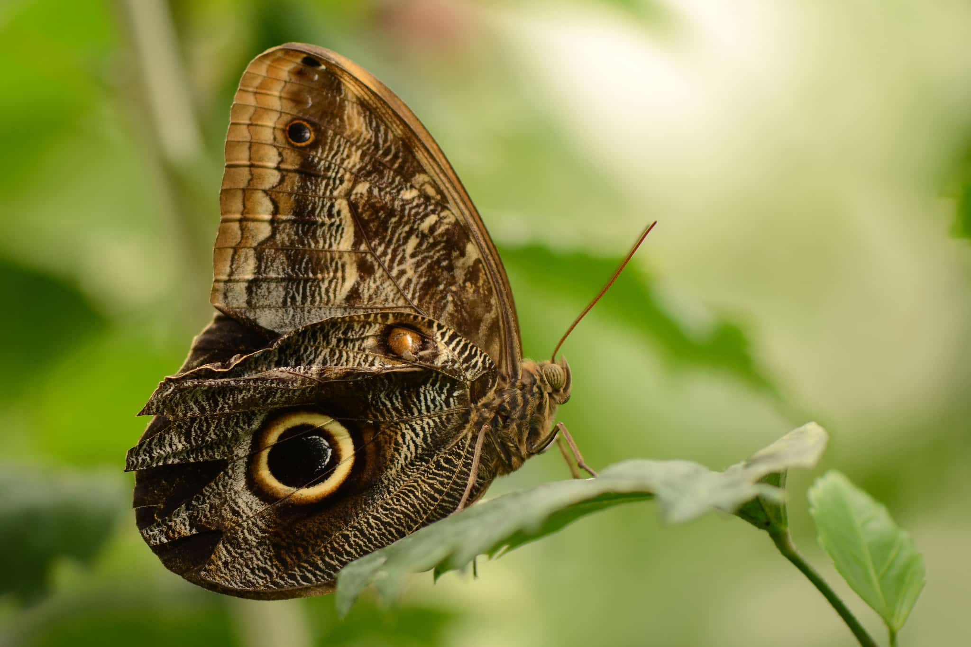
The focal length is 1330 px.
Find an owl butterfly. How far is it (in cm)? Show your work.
Pixel: (336, 346)
Endpoints: (293, 595), (379, 82)
Span in the image = sqrt((379 - 293)**2 + (595 - 82)**2) = 520 px
True span ~ 9.9 cm
Distance = focal length * true span / span in the image = 1330 * 9.9 / 520 = 25.3 cm
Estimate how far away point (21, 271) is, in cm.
33.7
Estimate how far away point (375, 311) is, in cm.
25.5
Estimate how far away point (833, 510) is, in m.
0.197
